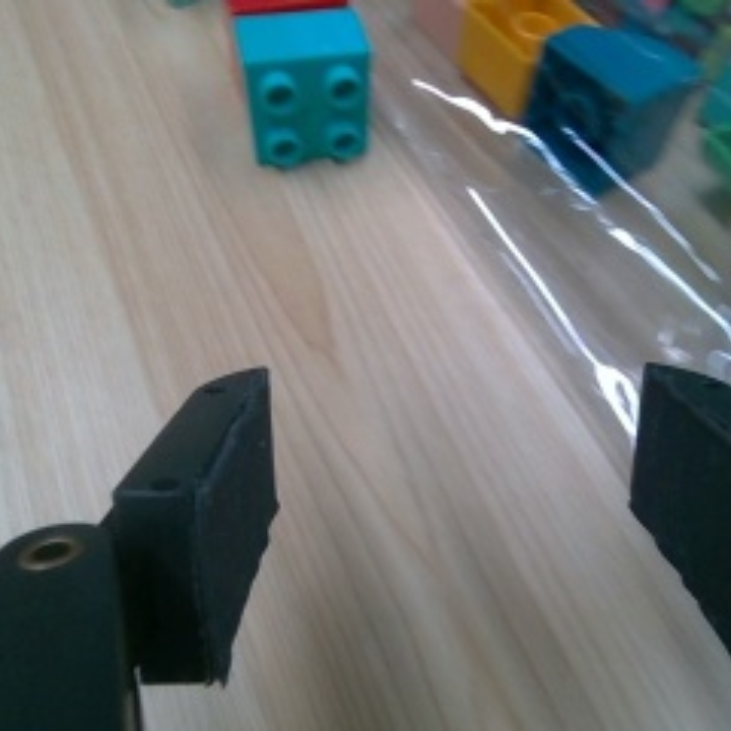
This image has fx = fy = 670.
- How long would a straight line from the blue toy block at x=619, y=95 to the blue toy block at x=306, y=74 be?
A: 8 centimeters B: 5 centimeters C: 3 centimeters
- A
